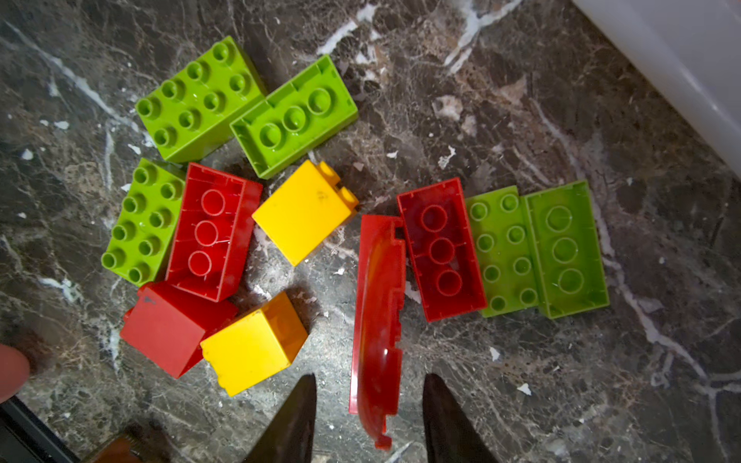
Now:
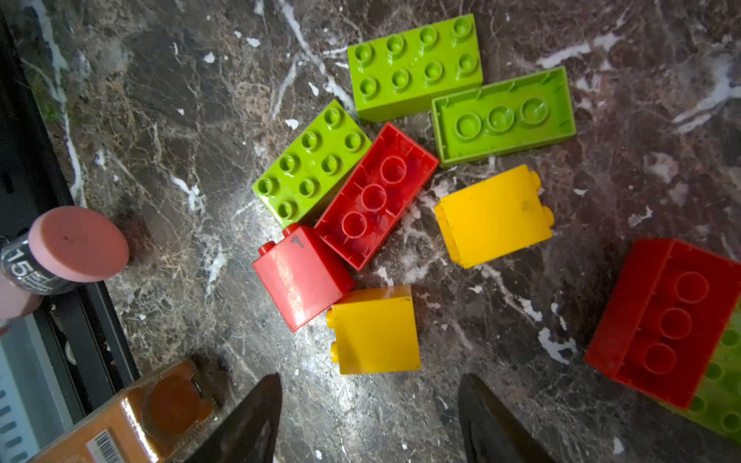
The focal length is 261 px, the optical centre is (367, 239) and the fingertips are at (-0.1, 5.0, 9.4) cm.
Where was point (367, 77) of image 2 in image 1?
[158, 128]
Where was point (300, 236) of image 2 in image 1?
[150, 294]
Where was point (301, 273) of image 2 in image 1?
[162, 327]
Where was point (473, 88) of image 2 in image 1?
[259, 101]
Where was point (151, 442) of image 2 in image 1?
out of view
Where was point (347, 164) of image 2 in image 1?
[175, 212]
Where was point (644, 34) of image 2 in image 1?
out of view
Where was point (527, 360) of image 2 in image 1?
[401, 314]
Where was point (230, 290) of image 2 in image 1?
[135, 358]
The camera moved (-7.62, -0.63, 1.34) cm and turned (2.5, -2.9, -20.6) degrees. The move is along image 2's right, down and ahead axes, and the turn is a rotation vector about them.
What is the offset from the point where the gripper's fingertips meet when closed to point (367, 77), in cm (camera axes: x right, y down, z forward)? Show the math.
In image 1: (158, 128)
Lens distortion: small
Without the rotation = (158, 128) rotated by (-2.5, 2.9, 20.6) degrees = (230, 84)
Parallax in x = 230 − 367 = -137 px
Pixels from centre = 230 − 367 = -137 px
Depth = (focal length × move right − pixels from centre × move ahead) / parallax = (261 × (-7.62) − (-137) × 1.34) / (-137) = (-1988.82 − (-183.58)) / (-137) = -1805.24 / (-137) = 13.2 cm
Right of the camera ≈ 0.0 cm
Down from the camera ≈ -7.7 cm
Offset = (right, down, depth) − fingertips = (0.0, -7.7, 13.2) − (-0.1, 5.0, 9.4) = (0.1, -12.7, 3.8) cm
Between the fingers? no
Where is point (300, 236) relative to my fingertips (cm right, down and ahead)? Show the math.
In image 1: (150, 294)
Lens distortion: small
Without the rotation = (150, 294) rotated by (-2.5, 2.9, 20.6) degrees = (163, 228)
Parallax in x = 163 − 300 = -137 px
Pixels from centre = 163 − 367 = -204 px
Depth = (focal length × move right − pixels from centre × move ahead) / parallax = (261 × (-7.62) − (-204) × 1.34) / (-137) = (-1988.82 − (-273.36)) / (-137) = -1715.46 / (-137) = 12.5 cm
Right of the camera = (x − centre x) × depth / focal length = (300 − 367) × 12.5 / 261 = -3.2 cm
Down from the camera = (y − centre y) × depth / focal length = (236 − 239) × 12.5 / 261 = -0.1 cm
Offset = (right, down, depth) − fingertips = (-3.2, -0.1, 12.5) − (-0.1, 5.0, 9.4) = (-3.1, -5.1, 3.1) cm
Between the fingers? no
